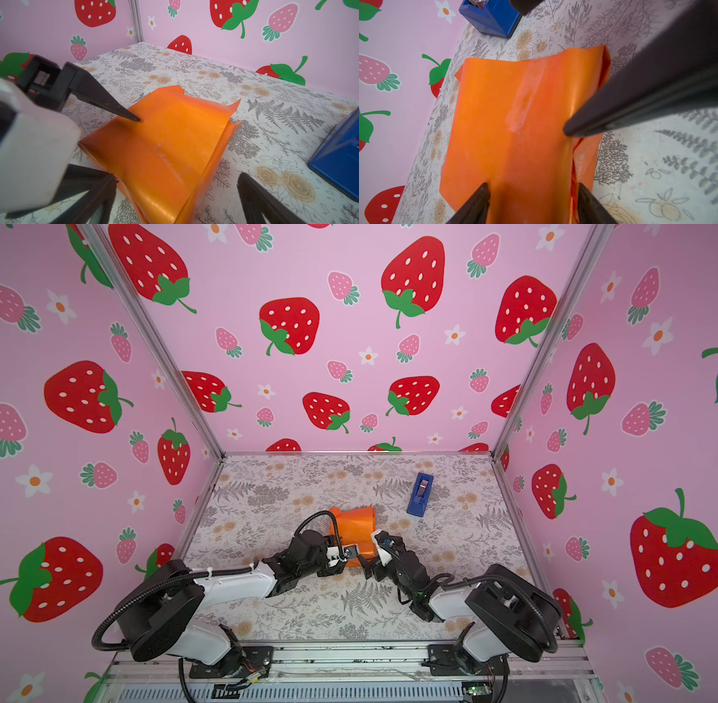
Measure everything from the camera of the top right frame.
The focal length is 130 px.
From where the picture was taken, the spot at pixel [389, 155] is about 382 millimeters away.
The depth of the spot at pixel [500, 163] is 96 millimeters.
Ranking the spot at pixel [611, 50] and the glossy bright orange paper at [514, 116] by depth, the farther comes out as the spot at pixel [611, 50].
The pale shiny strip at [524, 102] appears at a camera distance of 98 millimeters.
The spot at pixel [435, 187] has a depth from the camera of 291 millimeters.
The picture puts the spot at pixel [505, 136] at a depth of 100 millimeters.
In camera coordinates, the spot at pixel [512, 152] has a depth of 92 millimeters.
